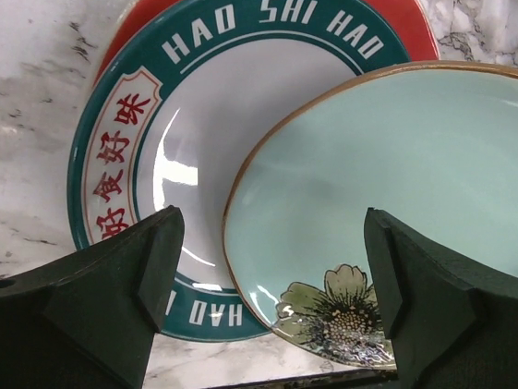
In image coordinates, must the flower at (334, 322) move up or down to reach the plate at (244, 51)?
up
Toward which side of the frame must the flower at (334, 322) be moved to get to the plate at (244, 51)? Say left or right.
left
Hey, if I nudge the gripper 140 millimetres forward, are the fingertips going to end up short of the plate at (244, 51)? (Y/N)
N
